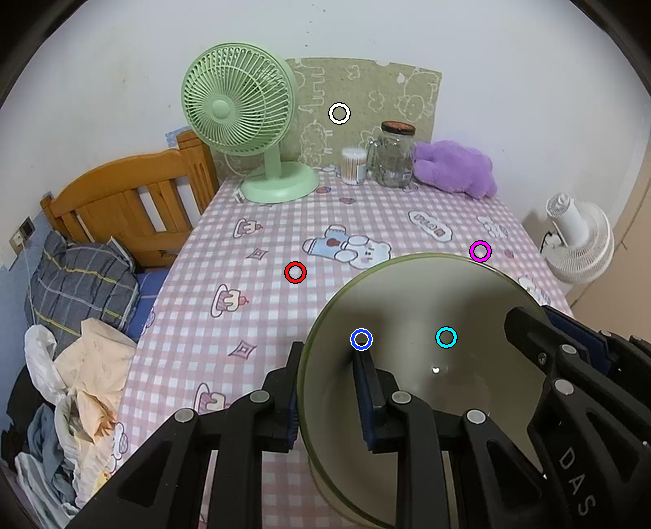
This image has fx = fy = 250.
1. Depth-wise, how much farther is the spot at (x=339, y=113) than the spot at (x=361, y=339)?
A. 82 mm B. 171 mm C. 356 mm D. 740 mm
C
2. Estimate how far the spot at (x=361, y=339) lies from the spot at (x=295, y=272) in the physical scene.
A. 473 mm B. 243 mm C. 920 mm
B
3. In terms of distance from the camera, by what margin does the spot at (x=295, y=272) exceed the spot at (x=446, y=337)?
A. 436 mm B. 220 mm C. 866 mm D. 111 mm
B
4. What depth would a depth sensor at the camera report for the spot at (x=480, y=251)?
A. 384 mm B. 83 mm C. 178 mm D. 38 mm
A
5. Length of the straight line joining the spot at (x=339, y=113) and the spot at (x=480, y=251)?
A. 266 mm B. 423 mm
B
